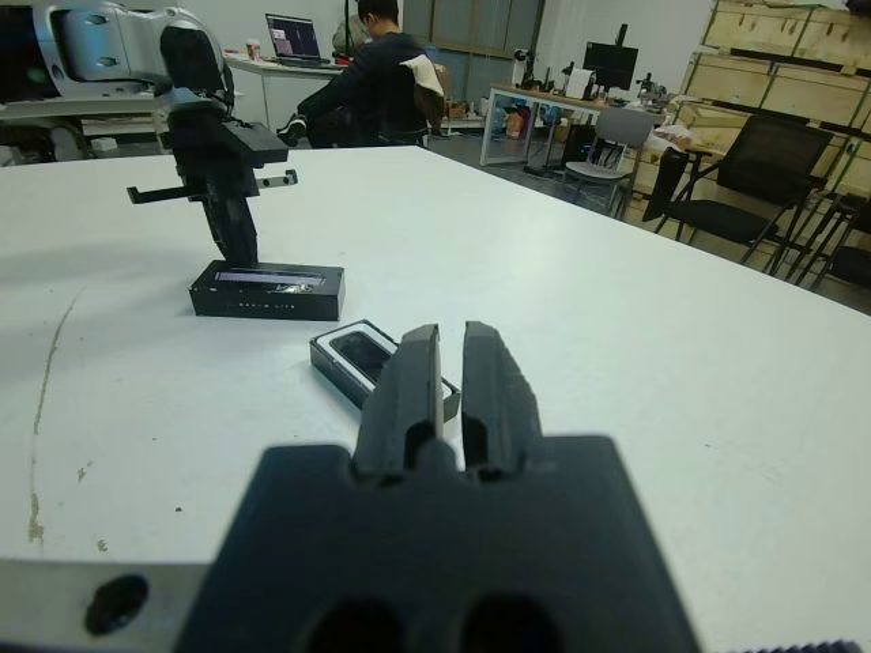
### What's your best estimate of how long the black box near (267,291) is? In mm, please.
around 117mm

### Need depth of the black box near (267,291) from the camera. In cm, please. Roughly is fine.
around 33cm

